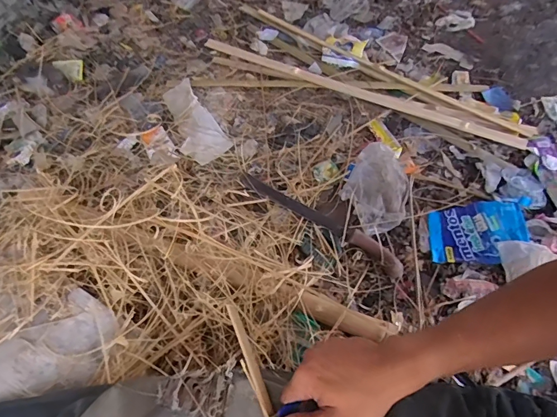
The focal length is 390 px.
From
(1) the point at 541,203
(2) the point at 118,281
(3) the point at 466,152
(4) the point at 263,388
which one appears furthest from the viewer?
(3) the point at 466,152

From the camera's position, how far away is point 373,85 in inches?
42.55

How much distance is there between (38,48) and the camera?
1.126 m

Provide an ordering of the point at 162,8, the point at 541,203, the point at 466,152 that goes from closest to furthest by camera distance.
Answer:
the point at 541,203
the point at 466,152
the point at 162,8

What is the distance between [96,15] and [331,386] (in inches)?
53.61

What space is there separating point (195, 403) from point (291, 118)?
772mm

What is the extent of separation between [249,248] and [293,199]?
0.218 m

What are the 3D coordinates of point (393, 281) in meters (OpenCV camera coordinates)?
(0.234, 0.149, 0.798)

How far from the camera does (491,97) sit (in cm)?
106.3

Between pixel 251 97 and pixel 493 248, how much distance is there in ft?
2.287

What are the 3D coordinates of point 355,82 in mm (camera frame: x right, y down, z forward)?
(216, -353, 1090)

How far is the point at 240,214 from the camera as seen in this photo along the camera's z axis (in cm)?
82.6

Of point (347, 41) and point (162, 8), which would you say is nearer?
point (347, 41)

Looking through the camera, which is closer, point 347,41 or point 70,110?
point 70,110

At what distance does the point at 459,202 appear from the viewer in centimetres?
88.2

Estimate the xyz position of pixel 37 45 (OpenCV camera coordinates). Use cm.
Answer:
(-70.1, -47.4, 113.5)

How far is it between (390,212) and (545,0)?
99.7 centimetres

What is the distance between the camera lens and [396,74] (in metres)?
1.111

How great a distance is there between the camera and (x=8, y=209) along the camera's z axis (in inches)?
29.14

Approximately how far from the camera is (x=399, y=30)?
1241 mm

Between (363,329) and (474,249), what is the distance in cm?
31.1

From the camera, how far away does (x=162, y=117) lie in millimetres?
996
